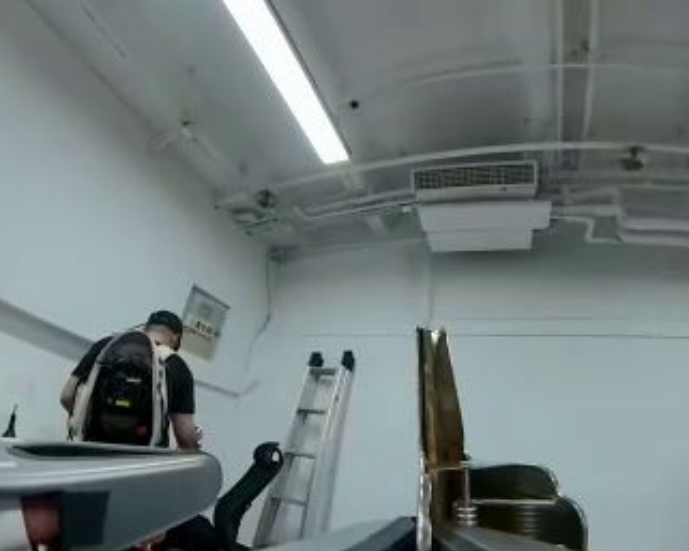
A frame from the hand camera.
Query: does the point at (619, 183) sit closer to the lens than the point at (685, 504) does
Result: nope
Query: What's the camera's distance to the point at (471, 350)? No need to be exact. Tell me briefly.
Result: Depth: 796 millimetres.
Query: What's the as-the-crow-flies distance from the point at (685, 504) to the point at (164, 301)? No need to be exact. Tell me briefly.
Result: 1417 millimetres or so.
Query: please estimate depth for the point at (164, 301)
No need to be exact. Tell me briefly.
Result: Its depth is about 866 millimetres.
